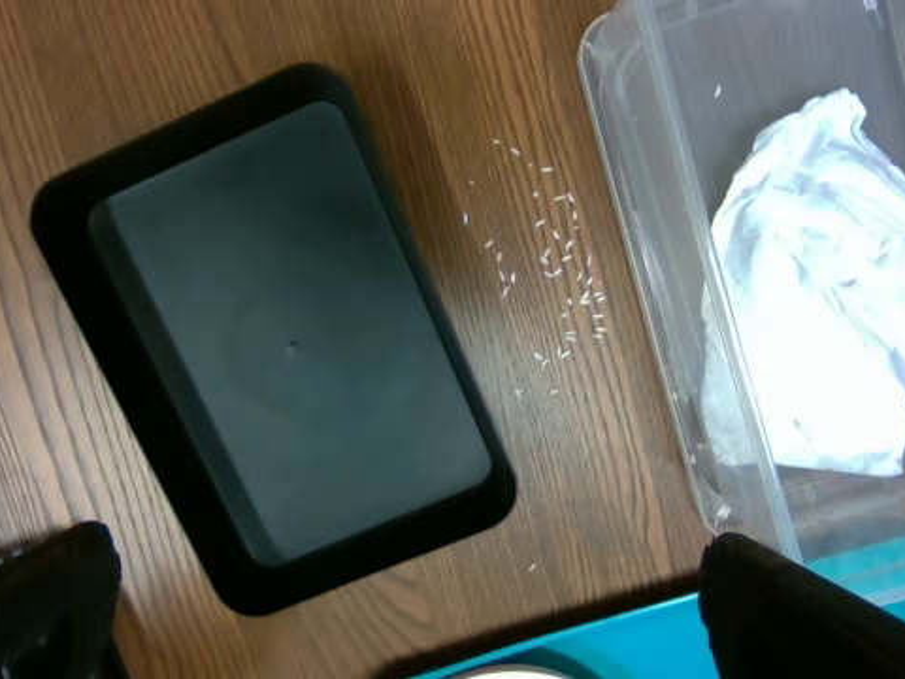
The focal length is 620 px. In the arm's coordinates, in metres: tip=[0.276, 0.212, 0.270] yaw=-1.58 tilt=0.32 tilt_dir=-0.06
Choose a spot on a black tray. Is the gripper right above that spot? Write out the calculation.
Black tray: pixel (225, 238)
Spot straight below the gripper: (403, 335)
Offset right in the image ≈ -0.107 m
Offset up in the image ≈ 0.056 m
Image right, in the arm's axes = (cos(yaw), sin(yaw)) = (cos(-1.58), sin(-1.58)) = (-0.009, -1.000)
Image up, in the arm's axes = (-sin(yaw), cos(yaw)) = (1.000, -0.009)
Move = offset right · image right + offset up · image up = -0.107 · (-0.009, -1.000) + 0.056 · (1.000, -0.009) = (0.057, 0.106) m
Goal = tip + move = (0.276, 0.212) + (0.057, 0.106) = (0.333, 0.318) m
Length of the move = √(0.057² + 0.106²) = 0.120 m
Lined up (within 0.02 m)? 0.120 ≥ 0.02, so no
